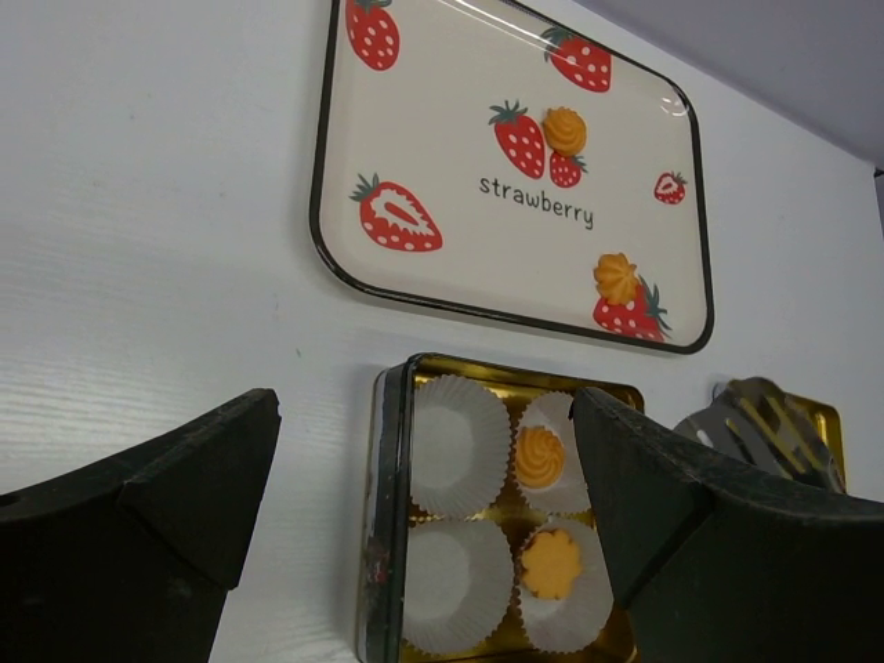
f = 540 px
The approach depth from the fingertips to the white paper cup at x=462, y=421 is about 9 cm.
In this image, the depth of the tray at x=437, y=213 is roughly 37 cm.
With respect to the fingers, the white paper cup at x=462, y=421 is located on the right.
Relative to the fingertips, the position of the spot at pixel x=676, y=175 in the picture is higher.
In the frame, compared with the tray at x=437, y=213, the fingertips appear lower.
